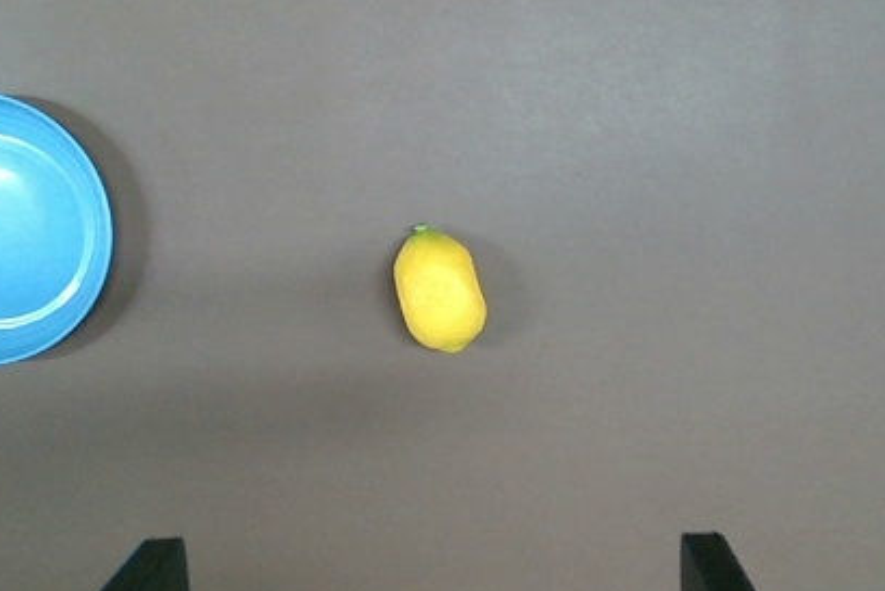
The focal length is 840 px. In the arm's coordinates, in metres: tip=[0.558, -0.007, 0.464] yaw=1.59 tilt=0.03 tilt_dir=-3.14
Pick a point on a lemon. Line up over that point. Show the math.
Lemon: at (440, 291)
Spot straight below the gripper: (470, 276)
Error right in the picture ≈ -0.020 m
Error up in the picture ≈ -0.009 m
Picture right, in the arm's axes = (cos(yaw), sin(yaw)) = (cos(1.59), sin(1.59)) = (-0.019, 1.000)
Picture up, in the arm's axes = (-sin(yaw), cos(yaw)) = (-1.000, -0.019)
Move = error right · picture right + error up · picture up = -0.020 · (-0.019, 1.000) + (-0.009) · (-1.000, -0.019) = (0.009, -0.020) m
Goal = tip + move = (0.558, -0.007) + (0.009, -0.020) = (0.567, -0.027) m
Length of the move = √(0.009² + (-0.020)²) = 0.022 m
Lined up before the move (within 0.02 m)? 0.022 ≥ 0.02, so no
